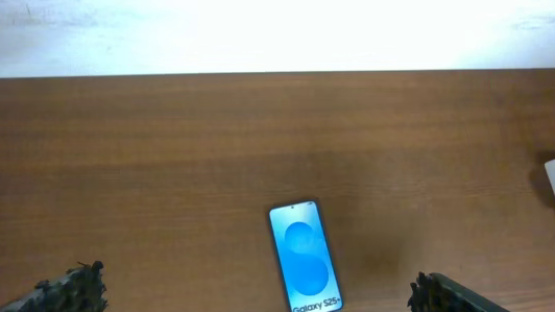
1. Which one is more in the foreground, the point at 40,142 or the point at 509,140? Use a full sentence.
Comparing how far the point at 40,142 and the point at 509,140 are from the camera, the nearer is the point at 40,142.
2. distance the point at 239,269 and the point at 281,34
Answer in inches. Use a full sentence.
Measured in 3D, the distance from the point at 239,269 to the point at 281,34 is 14 in.
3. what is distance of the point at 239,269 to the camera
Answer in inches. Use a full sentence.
The point at 239,269 sits 18 in from the camera.
